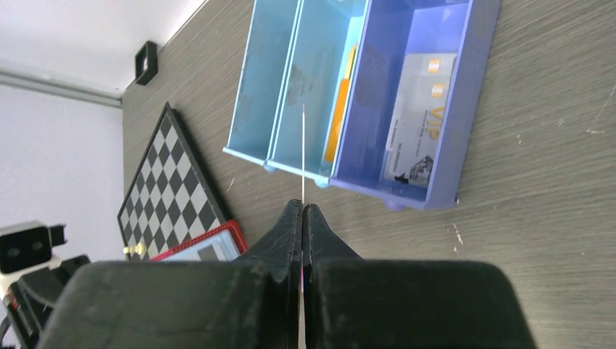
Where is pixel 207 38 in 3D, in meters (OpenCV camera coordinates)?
(-0.174, -0.234, 0.532)

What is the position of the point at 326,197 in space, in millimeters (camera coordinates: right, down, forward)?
(18, 24, 339)

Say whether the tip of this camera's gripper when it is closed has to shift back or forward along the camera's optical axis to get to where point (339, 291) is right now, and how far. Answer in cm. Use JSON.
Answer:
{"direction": "back", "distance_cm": 11.7}

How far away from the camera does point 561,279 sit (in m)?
0.205

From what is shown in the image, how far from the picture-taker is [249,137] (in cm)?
35.6

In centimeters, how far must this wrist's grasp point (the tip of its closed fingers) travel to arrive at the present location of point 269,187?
25.5

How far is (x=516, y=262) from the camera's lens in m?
0.222

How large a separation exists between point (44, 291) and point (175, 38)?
1.658 feet

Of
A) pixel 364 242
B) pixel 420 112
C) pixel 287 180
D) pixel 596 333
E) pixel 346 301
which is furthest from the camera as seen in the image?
pixel 287 180

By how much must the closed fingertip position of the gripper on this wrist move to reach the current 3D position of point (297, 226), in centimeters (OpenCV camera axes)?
(-0.1, 0.1, -4.0)

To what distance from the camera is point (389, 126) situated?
28.3 centimetres

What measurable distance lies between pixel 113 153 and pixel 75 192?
0.131 metres

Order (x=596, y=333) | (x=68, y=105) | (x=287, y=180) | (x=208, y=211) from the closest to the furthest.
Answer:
1. (x=596, y=333)
2. (x=287, y=180)
3. (x=208, y=211)
4. (x=68, y=105)

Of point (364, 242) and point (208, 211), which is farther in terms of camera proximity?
point (208, 211)

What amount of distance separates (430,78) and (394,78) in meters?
0.031

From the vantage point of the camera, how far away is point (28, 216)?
64.8 centimetres

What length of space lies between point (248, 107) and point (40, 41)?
568 mm

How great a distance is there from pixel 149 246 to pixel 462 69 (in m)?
0.581

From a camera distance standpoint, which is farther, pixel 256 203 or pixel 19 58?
pixel 19 58

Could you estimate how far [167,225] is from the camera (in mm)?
535

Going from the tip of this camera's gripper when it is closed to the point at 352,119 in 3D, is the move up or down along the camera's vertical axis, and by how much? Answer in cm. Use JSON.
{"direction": "up", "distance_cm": 6.0}

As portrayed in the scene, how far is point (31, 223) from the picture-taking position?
32.0 cm

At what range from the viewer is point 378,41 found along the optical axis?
0.816 ft

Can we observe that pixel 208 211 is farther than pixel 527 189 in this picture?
Yes

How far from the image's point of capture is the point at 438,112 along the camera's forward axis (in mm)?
253

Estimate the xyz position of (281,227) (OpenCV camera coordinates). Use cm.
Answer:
(-1.0, 1.8, 10.8)

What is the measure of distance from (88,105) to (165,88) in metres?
0.306
